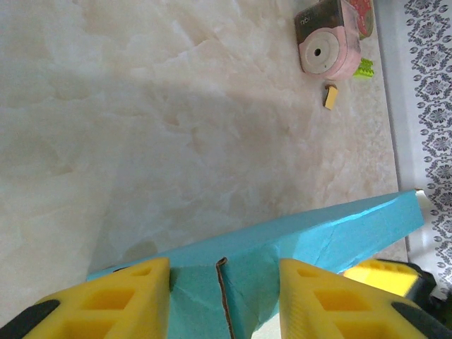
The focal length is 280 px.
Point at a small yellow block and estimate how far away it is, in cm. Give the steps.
Pixel: (332, 94)
Opposite edges: (330, 109), (332, 85)
Size in the image = sqrt((332 - 330)**2 + (109 - 85)**2) = 24 px
Actual size ~ 3.4 cm
Distance = focal length * actual size / size in the image = 280 * 3.4 / 24 = 39.7 cm
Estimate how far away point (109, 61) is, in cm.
18.7
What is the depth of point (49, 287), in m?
0.154
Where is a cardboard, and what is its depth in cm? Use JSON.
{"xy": [222, 298], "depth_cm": 7.8}
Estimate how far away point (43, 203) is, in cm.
15.5
